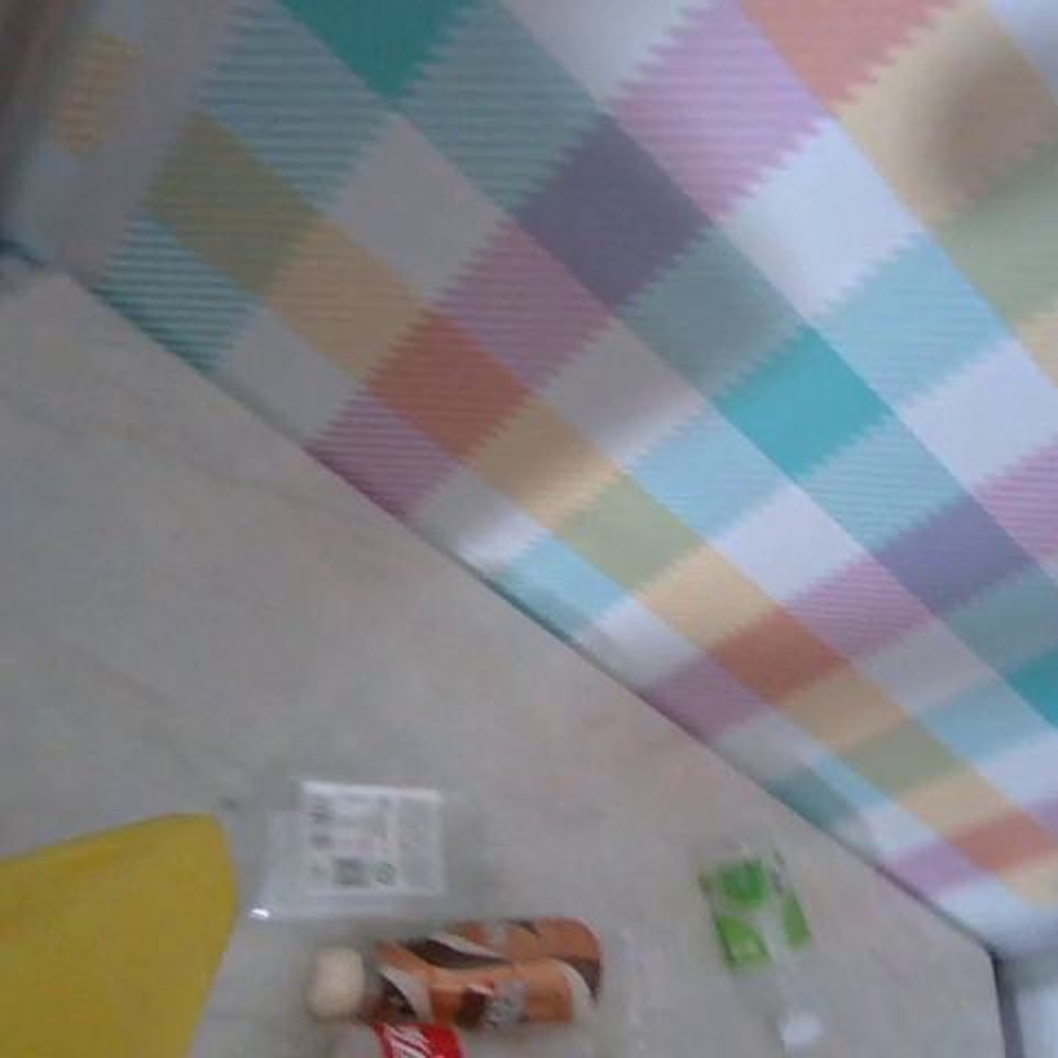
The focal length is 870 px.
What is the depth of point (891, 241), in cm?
50.6
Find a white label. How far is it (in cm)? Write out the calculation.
Location: (369, 836)
Edges: (372, 787), (372, 893)
Size in pixels = 893 - 787 = 106 px
Real size ≈ 5.7 cm
Depth = focal length × real size / size in pixels = 870 × 5.7 / 106 = 46.8 cm
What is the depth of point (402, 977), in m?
0.46
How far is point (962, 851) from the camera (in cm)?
88.9
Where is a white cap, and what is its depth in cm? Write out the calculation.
Location: (340, 975)
Edges: (309, 981), (364, 981)
Size in pixels = 364 - 309 = 55 px
Real size ≈ 3.0 cm
Depth = focal length × real size / size in pixels = 870 × 3.0 / 55 = 47.5 cm
